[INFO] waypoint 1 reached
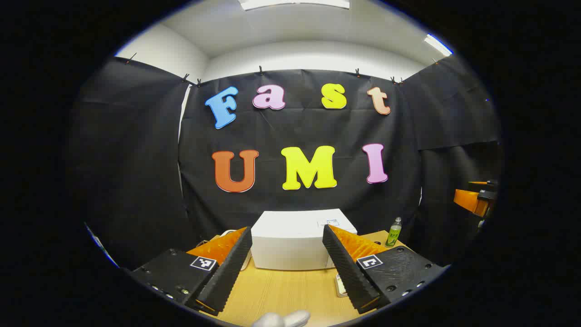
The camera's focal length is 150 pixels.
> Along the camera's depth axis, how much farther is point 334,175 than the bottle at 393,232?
Approximately 371 mm.
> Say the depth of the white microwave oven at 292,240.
Approximately 420 mm.
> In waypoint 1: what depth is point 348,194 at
Approximately 822 mm.
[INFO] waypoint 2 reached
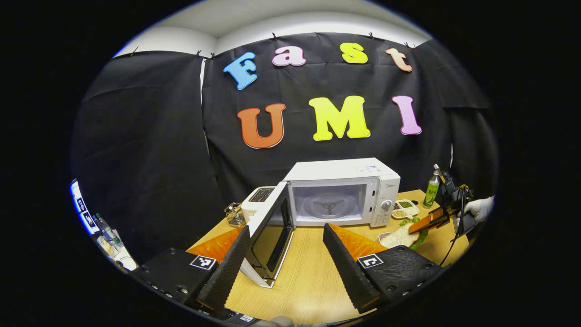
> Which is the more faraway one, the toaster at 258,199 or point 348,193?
Point 348,193.
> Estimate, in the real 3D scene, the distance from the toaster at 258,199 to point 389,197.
Approximately 455 mm.
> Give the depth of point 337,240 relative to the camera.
Approximately 105 mm.
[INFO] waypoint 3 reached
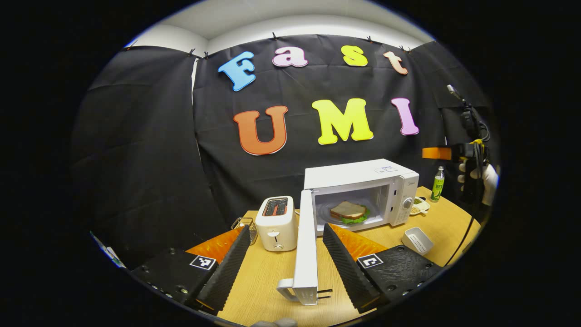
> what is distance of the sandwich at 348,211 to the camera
Approximately 465 mm.
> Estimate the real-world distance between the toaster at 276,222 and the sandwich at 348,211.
Approximately 263 mm.
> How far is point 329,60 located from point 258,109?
Approximately 585 mm.
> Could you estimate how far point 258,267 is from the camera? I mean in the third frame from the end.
Approximately 456 mm.
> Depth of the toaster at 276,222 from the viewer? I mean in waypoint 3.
Approximately 379 mm.
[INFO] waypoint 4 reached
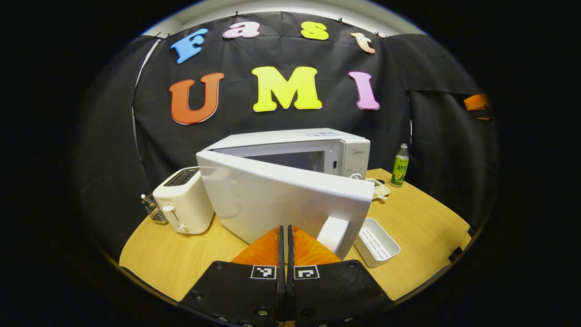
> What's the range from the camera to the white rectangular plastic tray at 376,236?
Approximately 264 mm.
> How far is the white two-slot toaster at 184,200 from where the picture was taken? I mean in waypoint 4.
Approximately 255 mm.
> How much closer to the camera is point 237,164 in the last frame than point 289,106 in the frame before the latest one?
548 mm.
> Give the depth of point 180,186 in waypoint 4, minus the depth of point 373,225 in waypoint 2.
-153 mm.
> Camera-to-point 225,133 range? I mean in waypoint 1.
Approximately 839 mm.
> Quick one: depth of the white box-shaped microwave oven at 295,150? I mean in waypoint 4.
Approximately 302 mm.
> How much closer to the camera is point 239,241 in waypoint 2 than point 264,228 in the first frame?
379 mm.
